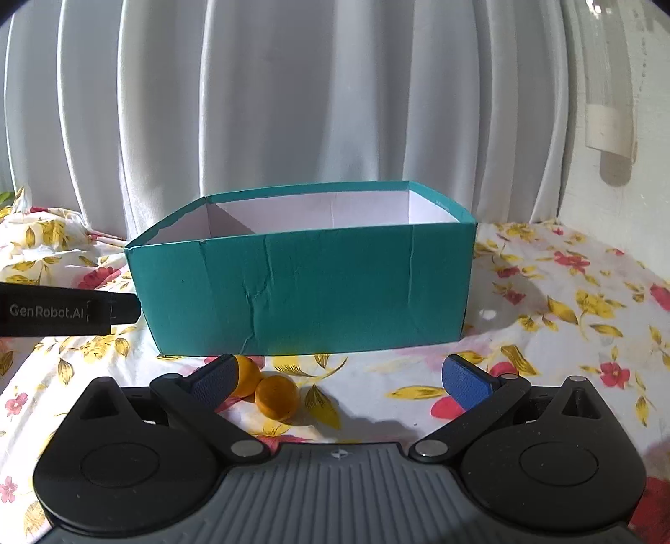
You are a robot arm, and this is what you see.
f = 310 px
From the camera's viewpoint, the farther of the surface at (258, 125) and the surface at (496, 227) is the surface at (496, 227).
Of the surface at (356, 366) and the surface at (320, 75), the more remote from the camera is the surface at (320, 75).
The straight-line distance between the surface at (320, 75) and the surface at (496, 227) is 42.3 cm.
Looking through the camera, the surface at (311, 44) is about 39.7 cm away.
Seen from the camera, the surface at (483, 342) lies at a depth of 25.8 cm.
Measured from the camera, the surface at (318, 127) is 47.2 cm away.
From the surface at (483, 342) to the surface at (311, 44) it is 49.1 cm.
